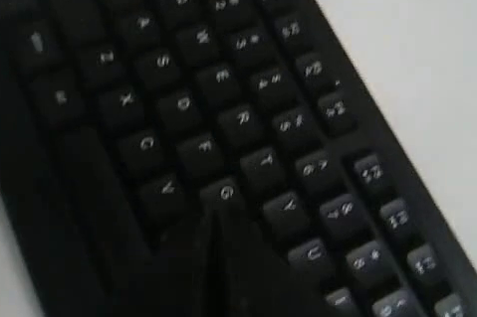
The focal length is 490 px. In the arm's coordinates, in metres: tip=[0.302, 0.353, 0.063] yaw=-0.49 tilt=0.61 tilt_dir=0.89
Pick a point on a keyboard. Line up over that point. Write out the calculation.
Keyboard: pixel (189, 57)
Going straight down, the gripper lands at: (189, 258)
Gap right in the picture ≈ -0.002 m
Gap up in the picture ≈ 0.075 m
Picture right, in the arm's axes = (cos(yaw), sin(yaw)) = (cos(-0.49), sin(-0.49)) = (0.882, -0.471)
Picture up, in the arm's axes = (-sin(yaw), cos(yaw)) = (0.471, 0.882)
Move = gap right × picture right + gap up × picture up = -0.002 × (0.882, -0.471) + 0.075 × (0.471, 0.882) = (0.034, 0.067) m
Target = tip + move = (0.302, 0.353) + (0.034, 0.067) = (0.336, 0.420) m
Length of the move = √(0.034² + 0.067²) = 0.075 m
Lined up before the move (within 0.02 m)? 0.075 ≥ 0.02, so no
